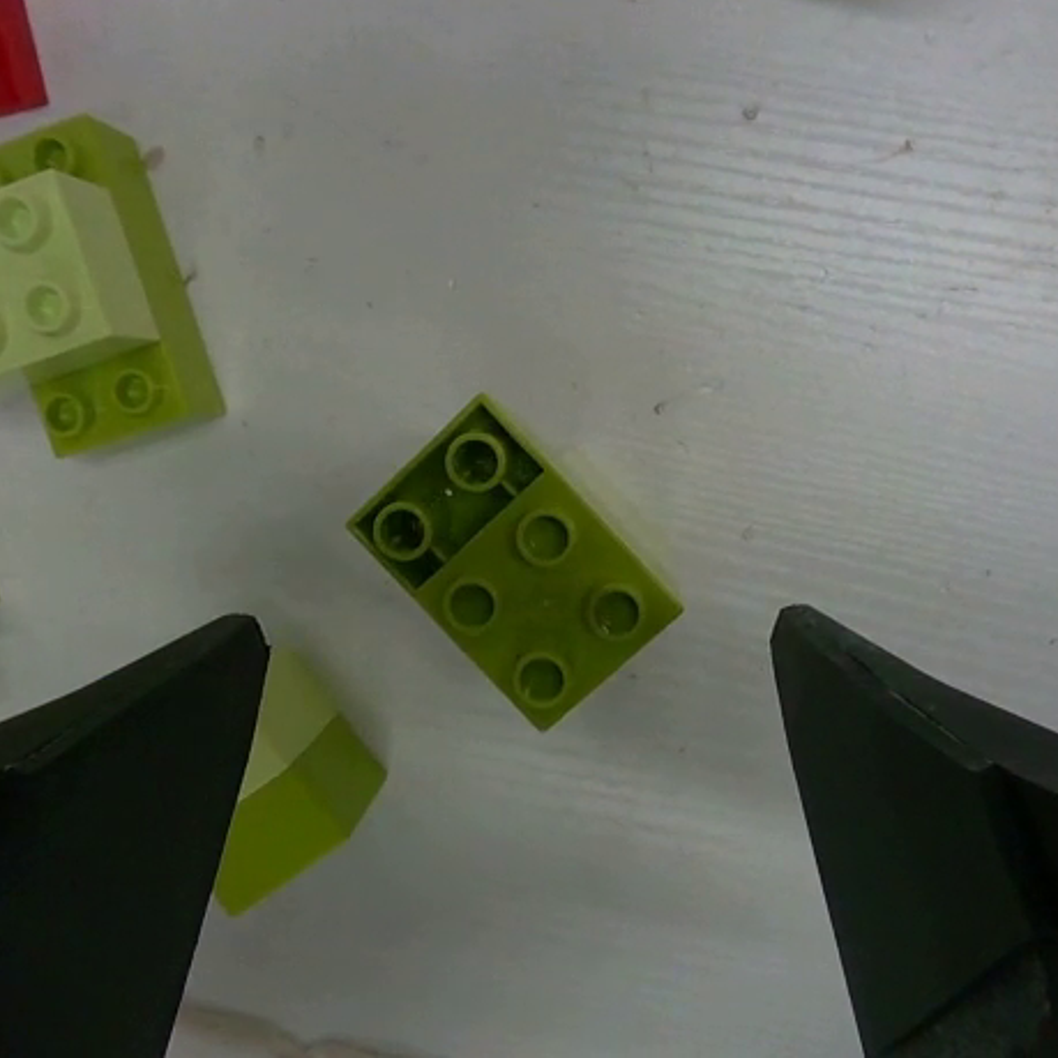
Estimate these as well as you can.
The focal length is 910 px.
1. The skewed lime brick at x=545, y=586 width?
around 31 mm
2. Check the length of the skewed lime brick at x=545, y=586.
around 47 mm
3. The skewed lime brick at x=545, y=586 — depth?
around 144 mm
